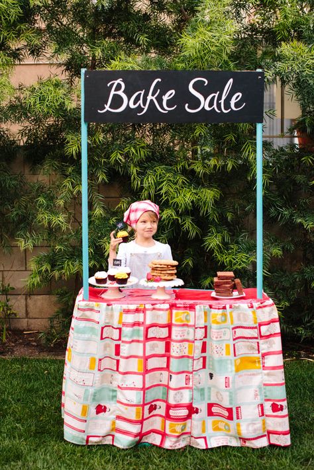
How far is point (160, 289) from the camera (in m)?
3.35
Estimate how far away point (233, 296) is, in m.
3.40
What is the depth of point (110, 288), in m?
3.41
